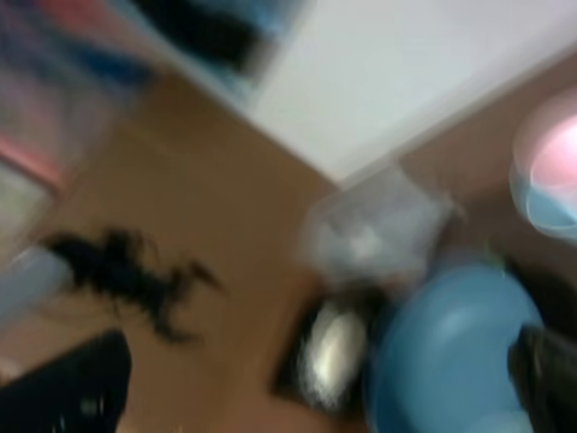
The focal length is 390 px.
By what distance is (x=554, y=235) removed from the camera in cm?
36.0

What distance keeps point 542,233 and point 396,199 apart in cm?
35.0

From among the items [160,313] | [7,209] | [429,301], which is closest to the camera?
[429,301]

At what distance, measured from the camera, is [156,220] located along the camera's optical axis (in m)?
1.003

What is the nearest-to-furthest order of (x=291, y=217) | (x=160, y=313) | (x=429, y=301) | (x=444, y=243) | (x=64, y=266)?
(x=429, y=301), (x=444, y=243), (x=64, y=266), (x=160, y=313), (x=291, y=217)

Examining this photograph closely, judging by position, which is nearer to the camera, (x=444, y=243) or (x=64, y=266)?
(x=444, y=243)

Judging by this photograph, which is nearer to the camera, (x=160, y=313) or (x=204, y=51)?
(x=160, y=313)

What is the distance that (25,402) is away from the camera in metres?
0.068

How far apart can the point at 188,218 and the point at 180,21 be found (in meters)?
0.500

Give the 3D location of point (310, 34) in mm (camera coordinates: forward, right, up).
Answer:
(773, 45, 363)

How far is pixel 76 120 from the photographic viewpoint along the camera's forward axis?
98.6cm

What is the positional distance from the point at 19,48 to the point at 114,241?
65.2cm

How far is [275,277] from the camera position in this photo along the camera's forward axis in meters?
1.094

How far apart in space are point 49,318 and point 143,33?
76.4 cm

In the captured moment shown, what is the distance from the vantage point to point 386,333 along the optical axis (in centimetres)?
50.4

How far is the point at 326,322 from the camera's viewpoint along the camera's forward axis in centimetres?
68.8

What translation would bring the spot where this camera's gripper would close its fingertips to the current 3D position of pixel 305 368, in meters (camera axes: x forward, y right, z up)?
(0.563, 0.024, -0.222)

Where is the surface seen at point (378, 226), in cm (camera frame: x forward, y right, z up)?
(71.5, 16.7, -1.9)

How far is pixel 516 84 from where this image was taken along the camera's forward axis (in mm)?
568

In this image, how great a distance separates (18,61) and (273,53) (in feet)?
2.023

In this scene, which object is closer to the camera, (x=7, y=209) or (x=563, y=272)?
(x=563, y=272)

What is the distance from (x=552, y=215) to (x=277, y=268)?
83.2 centimetres

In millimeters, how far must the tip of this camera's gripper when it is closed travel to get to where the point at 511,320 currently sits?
334

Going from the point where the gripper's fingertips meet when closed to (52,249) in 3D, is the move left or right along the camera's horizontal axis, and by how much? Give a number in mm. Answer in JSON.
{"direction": "left", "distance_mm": 331}

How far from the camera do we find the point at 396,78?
757mm

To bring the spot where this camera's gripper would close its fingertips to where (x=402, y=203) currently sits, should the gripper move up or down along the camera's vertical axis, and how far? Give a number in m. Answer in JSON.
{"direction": "up", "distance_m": 0.057}

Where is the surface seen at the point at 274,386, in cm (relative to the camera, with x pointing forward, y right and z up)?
(73.4, -2.5, -31.9)
